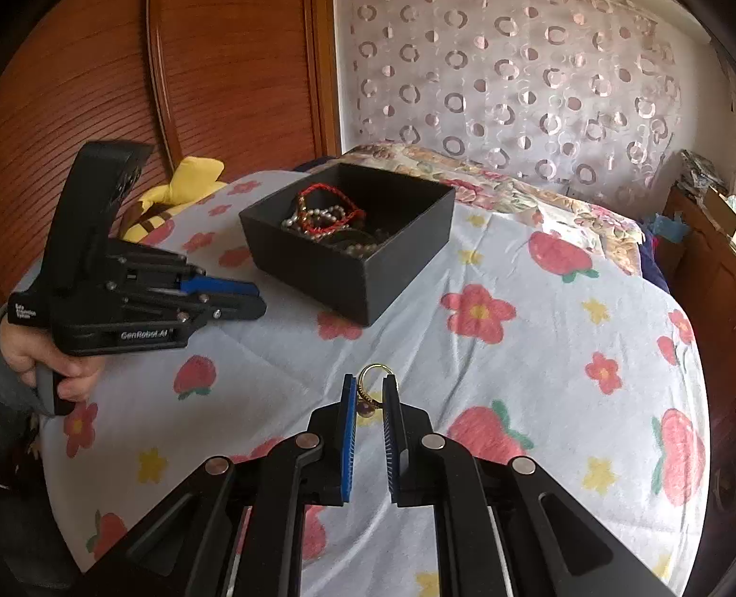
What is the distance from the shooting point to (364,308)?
18.1 cm

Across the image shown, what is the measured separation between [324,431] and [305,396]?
7.7cm

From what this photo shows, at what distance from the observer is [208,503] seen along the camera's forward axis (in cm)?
4.9

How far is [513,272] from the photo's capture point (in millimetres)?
231

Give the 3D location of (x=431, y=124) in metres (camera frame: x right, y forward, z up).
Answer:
(0.440, 1.750, 1.221)

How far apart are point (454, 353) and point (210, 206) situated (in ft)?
1.256

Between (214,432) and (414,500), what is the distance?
5.10 inches

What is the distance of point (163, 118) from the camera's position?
0.567 metres

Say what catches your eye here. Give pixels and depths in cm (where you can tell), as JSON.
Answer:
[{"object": "gold ring", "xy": [371, 389]}, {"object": "yellow plush", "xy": [181, 186], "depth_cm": 57.0}, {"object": "wooden wardrobe", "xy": [205, 77]}, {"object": "floral pillow", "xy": [466, 167], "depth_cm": 119.1}, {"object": "bed", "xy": [537, 353], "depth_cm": 17.1}]

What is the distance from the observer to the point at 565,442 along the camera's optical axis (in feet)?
0.407

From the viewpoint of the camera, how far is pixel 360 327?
0.640 ft

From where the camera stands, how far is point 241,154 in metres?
0.899

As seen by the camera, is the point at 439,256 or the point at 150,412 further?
the point at 439,256

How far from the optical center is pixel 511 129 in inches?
59.05

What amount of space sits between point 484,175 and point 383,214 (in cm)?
109.3

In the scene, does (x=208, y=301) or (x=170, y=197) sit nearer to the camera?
(x=208, y=301)

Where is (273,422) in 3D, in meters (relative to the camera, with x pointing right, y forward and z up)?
(-0.053, 0.147, -0.069)

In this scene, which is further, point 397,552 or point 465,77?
point 465,77
